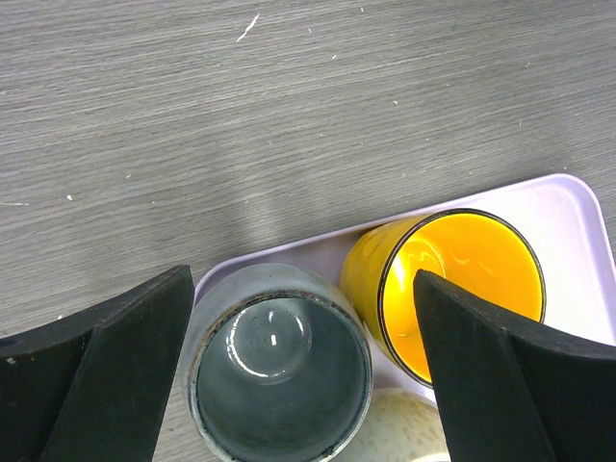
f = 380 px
the surface at (105, 341) camera depth - 8 cm.
nearer of the surface at (416, 224) and the surface at (412, 334) - The surface at (416, 224).
3D distance between the surface at (182, 212) and the surface at (184, 367) - 11 cm.
